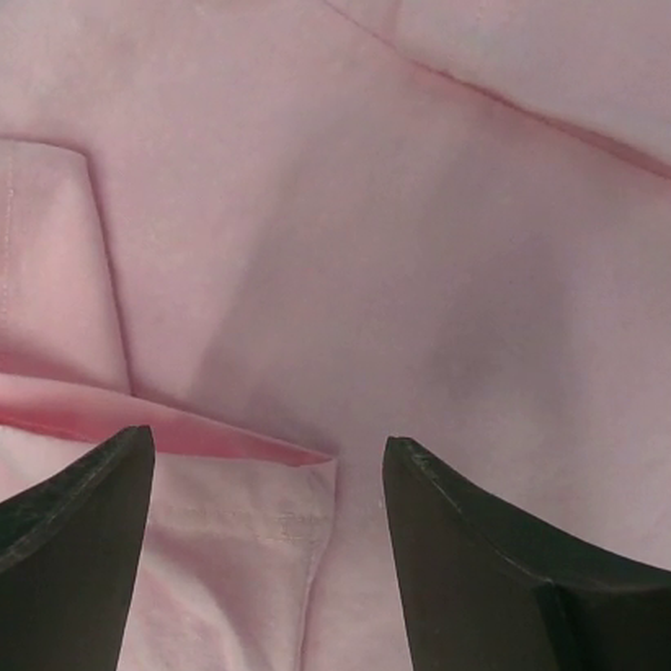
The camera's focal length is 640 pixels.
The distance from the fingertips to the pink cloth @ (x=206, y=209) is 0.068 m.
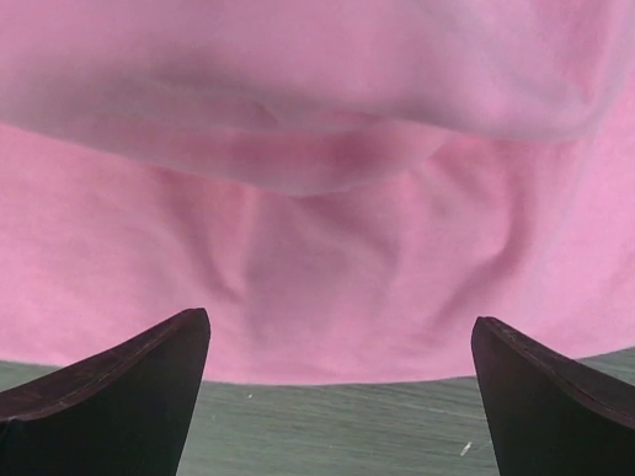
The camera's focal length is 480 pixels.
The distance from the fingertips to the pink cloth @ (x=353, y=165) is 0.066 m.
